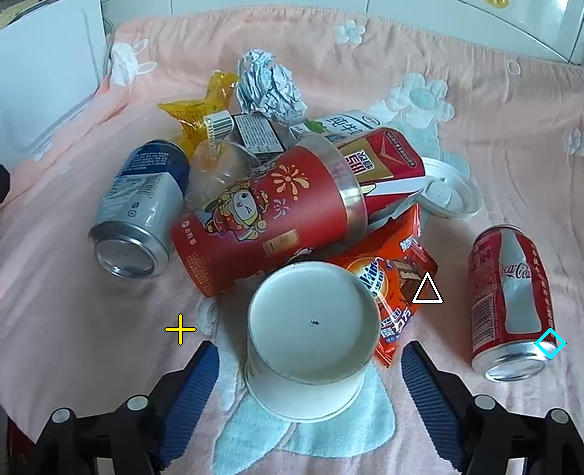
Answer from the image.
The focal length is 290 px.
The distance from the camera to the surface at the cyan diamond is 117 millimeters.
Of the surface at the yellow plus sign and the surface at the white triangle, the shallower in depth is the surface at the yellow plus sign.
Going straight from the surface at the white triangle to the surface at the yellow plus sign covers 189 millimeters.
